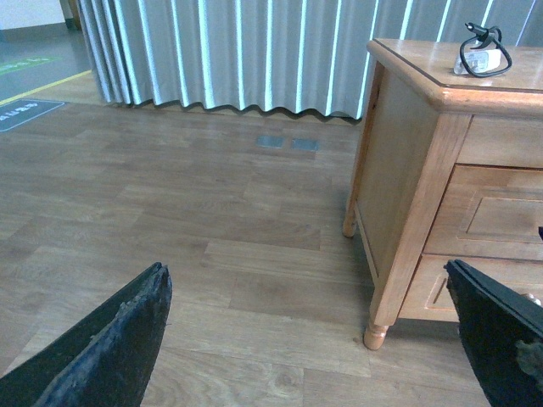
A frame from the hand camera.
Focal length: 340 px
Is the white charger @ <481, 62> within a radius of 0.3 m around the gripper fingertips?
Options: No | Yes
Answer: No
